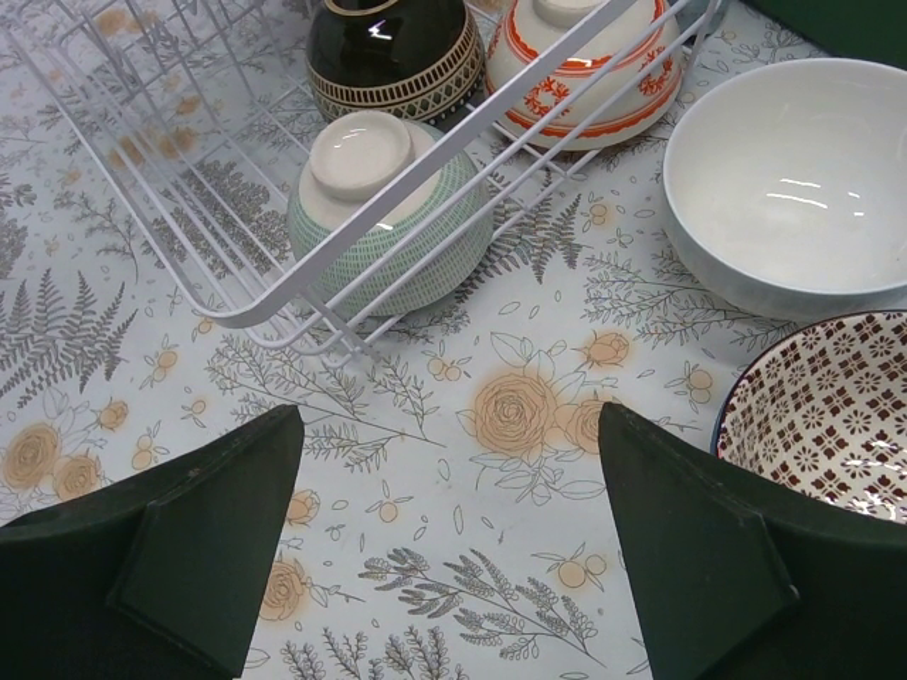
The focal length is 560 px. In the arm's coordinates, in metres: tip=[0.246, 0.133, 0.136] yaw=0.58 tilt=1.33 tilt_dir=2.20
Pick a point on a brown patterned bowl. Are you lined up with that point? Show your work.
Brown patterned bowl: at (814, 417)
Where the gripper would land if it went straight down: (513, 502)
Gap right in the picture ≈ 0.123 m
Gap up in the picture ≈ 0.021 m
Picture right, in the arm's axes = (cos(yaw), sin(yaw)) = (cos(0.58), sin(0.58)) = (0.836, 0.548)
Picture up, in the arm's axes = (-sin(yaw), cos(yaw)) = (-0.548, 0.836)
Move = gap right × picture right + gap up × picture up = 0.123 × (0.836, 0.548) + 0.021 × (-0.548, 0.836) = (0.091, 0.085) m
Goal = tip + move = (0.246, 0.133) + (0.091, 0.085) = (0.337, 0.218) m
Length of the move = √(0.091² + 0.085²) = 0.125 m
Lined up (within 0.02 m)? 0.125 ≥ 0.02, so no
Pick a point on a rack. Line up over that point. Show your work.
Rack: at (184, 95)
Where the gripper would land if it went straight down: (513, 502)
Gap right in the picture ≈ -0.244 m
Gap up in the picture ≈ 0.323 m
Picture right, in the arm's axes = (cos(yaw), sin(yaw)) = (cos(0.58), sin(0.58)) = (0.836, 0.548)
Picture up, in the arm's axes = (-sin(yaw), cos(yaw)) = (-0.548, 0.836)
Move = gap right × picture right + gap up × picture up = -0.244 × (0.836, 0.548) + 0.323 × (-0.548, 0.836) = (-0.381, 0.136) m
Goal = tip + move = (0.246, 0.133) + (-0.381, 0.136) = (-0.135, 0.269) m
Length of the move = √((-0.381)² + 0.136²) = 0.405 m
Already lined up (within 0.02 m)? 0.405 ≥ 0.02, so no
